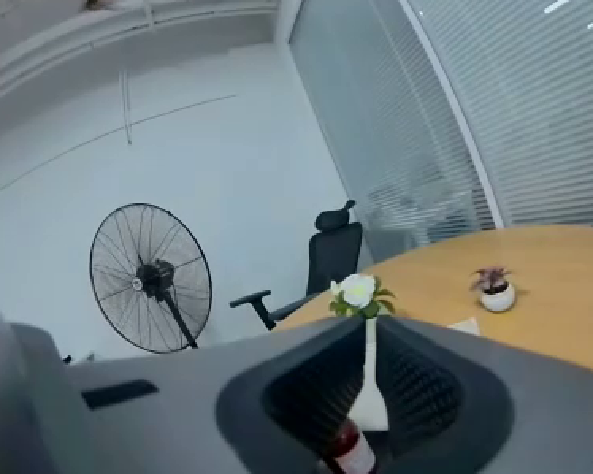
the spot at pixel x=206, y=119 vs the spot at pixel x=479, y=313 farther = spot at pixel x=206, y=119
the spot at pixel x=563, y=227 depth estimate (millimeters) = 389
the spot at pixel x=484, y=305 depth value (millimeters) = 348
